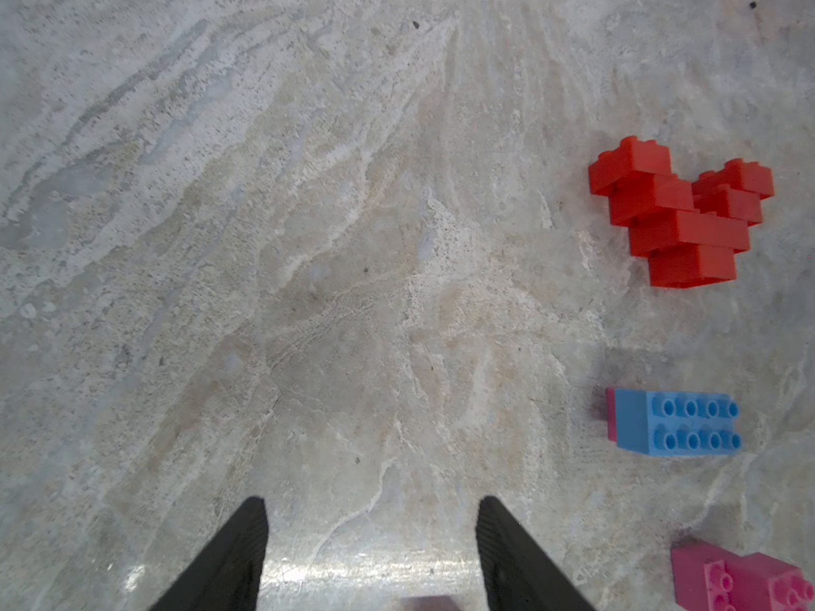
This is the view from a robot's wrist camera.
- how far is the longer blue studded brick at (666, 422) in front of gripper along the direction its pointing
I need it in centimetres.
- 8 centimetres
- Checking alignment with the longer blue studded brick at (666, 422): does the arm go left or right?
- right
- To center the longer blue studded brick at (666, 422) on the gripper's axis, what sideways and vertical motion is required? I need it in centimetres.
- 16 centimetres right; 4 centimetres down
